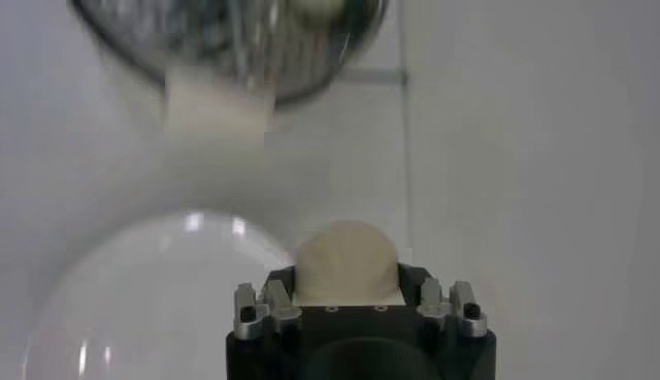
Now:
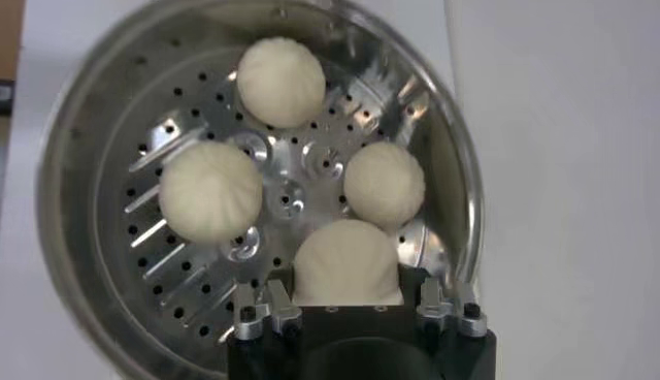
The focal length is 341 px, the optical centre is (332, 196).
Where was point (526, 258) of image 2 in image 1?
[442, 106]
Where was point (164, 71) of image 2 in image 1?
out of view
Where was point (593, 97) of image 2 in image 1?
out of view
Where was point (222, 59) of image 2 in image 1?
out of view
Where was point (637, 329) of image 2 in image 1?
[513, 134]
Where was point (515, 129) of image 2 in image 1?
[441, 0]
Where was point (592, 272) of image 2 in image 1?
[487, 99]
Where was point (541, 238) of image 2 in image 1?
[454, 84]
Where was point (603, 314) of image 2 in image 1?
[492, 129]
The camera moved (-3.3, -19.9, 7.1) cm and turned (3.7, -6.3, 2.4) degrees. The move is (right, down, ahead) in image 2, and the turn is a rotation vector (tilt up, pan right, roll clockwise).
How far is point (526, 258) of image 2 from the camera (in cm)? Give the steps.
Same point in image 1: (442, 106)
Lens distortion: small
With the camera's turn undone = (442, 106) rotated by (-3.7, 6.3, -2.4) degrees = (479, 121)
Disparity in y = 121 - 258 = -137 px
Pixels from centre = 121 - 196 = -75 px
Depth = (focal length * move down - pixels from centre * move ahead) / disparity = (341 * (-19.9) - (-75) * 7.1) / (-137) = (-6785.9 - (-532.5)) / (-137) = -6253.4 / (-137) = 45.6 cm
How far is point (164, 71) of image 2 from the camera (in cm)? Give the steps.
Same point in image 1: out of view, so can't triangulate
Depth: about 27.1 cm
